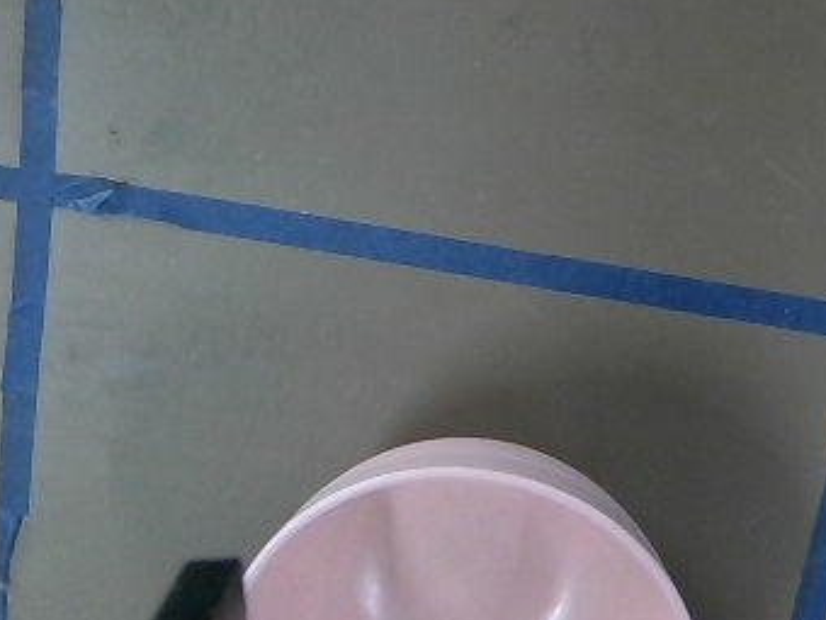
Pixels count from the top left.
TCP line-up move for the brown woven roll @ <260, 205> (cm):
not visible
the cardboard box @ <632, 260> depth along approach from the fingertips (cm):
not in frame
